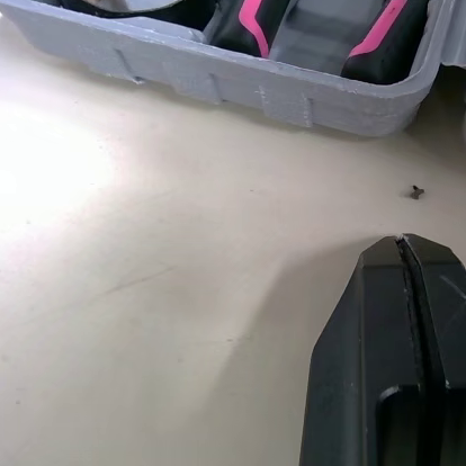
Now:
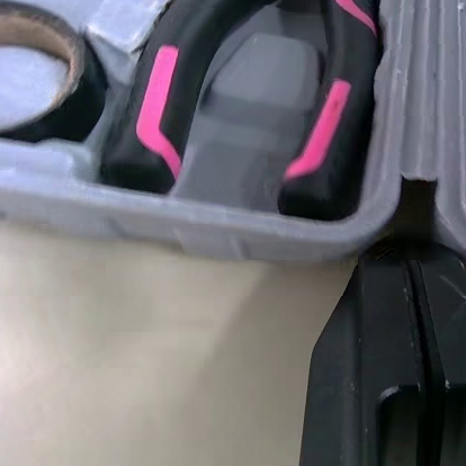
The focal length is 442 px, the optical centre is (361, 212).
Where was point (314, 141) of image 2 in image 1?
[373, 32]
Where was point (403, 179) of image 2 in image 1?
[442, 65]
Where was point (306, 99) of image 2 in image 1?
[372, 17]
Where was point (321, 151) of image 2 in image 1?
[377, 39]
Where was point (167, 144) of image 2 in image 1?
[259, 30]
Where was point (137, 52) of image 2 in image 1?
out of view
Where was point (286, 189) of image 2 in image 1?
[348, 63]
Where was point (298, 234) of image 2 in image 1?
[353, 89]
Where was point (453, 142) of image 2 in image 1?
out of view
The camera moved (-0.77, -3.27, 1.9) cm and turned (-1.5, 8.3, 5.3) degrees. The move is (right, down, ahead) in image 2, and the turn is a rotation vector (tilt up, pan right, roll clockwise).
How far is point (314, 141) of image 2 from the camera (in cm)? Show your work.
Same point in image 1: (373, 32)
Lens distortion: small
With the camera's turn undone = (373, 32) rotated by (1.5, -8.3, -5.3) degrees = (291, 19)
Disparity in y = 19 − 141 = -122 px
Pixels from centre = 19 − 212 = -193 px
Depth = (focal length × move down − pixels from centre × move ahead) / disparity = (442 × (-3.27) − (-193) × 1.9) / (-122) = (-1445.34 − (-366.7)) / (-122) = -1078.64 / (-122) = 8.8 cm
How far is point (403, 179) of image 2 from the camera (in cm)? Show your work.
Same point in image 1: (442, 65)
Lens distortion: small
With the camera's turn undone = (442, 65) rotated by (1.5, -8.3, -5.3) degrees = (363, 50)
Disparity in y = 50 − 179 = -129 px
Pixels from centre = 50 − 212 = -162 px
Depth = (focal length × move down − pixels from centre × move ahead) / disparity = (442 × (-3.27) − (-162) × 1.9) / (-129) = (-1445.34 − (-307.8)) / (-129) = -1137.54 / (-129) = 8.8 cm
